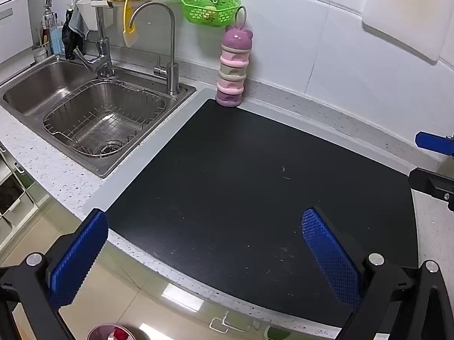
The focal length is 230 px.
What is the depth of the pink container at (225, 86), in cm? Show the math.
Physical size ≈ 7.2 cm
Opposite edges: (216, 85), (243, 88)
Apparent size = √((243 − 216)² + (88 − 85)²) = 27 px
Depth = focal length × physical size ÷ apparent size = 230 × 7.2 ÷ 27 = 61.3 cm
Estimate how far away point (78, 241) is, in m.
0.080
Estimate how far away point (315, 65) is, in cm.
54.2
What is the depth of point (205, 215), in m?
0.395
